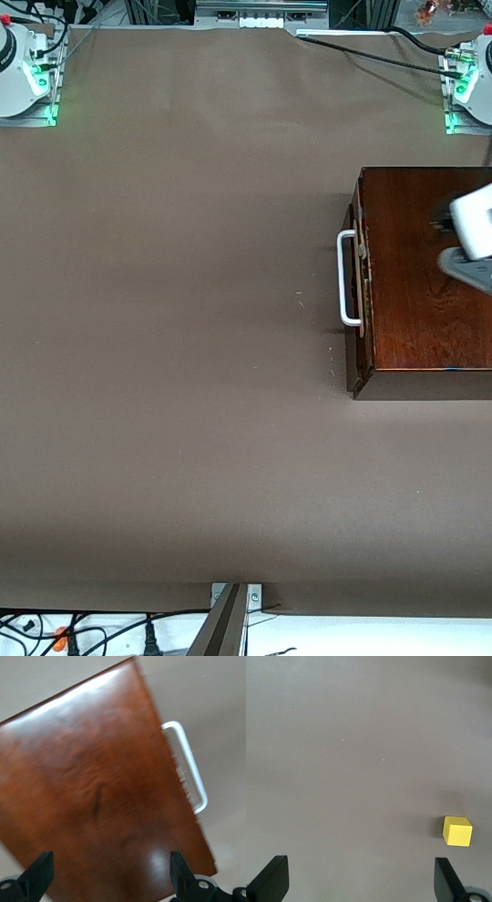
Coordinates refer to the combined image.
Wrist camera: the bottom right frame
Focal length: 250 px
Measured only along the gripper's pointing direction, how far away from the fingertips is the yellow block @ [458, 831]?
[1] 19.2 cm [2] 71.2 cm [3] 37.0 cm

[3]

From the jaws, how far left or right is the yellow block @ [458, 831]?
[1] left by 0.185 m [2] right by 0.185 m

[2]

